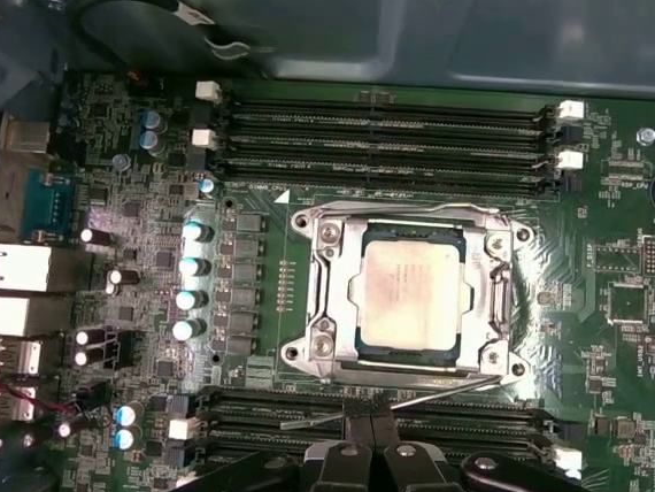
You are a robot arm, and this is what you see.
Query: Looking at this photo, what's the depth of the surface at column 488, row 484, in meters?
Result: About 0.101 meters
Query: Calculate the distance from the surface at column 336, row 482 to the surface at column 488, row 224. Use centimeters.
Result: About 13.0 centimeters
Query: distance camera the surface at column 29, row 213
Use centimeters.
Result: About 19.2 centimeters
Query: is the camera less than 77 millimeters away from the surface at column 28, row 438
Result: No
